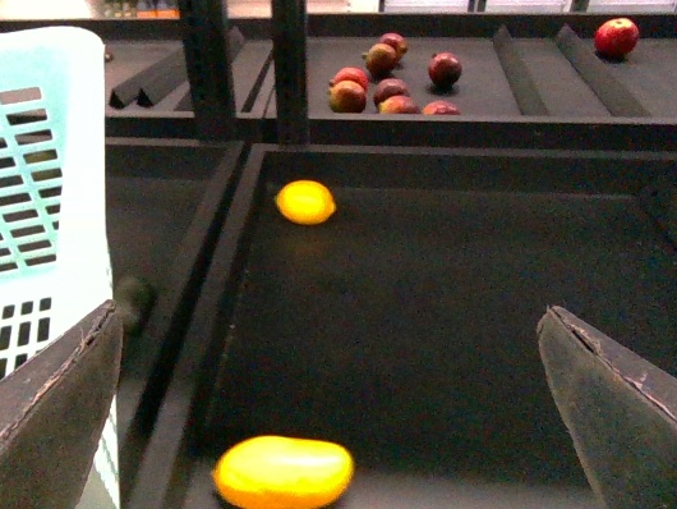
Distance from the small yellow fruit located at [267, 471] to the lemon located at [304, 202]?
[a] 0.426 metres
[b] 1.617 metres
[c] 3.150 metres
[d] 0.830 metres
[a]
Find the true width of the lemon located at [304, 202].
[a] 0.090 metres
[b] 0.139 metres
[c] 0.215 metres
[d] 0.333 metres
[a]
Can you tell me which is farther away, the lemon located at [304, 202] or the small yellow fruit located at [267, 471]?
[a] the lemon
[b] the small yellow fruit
[a]
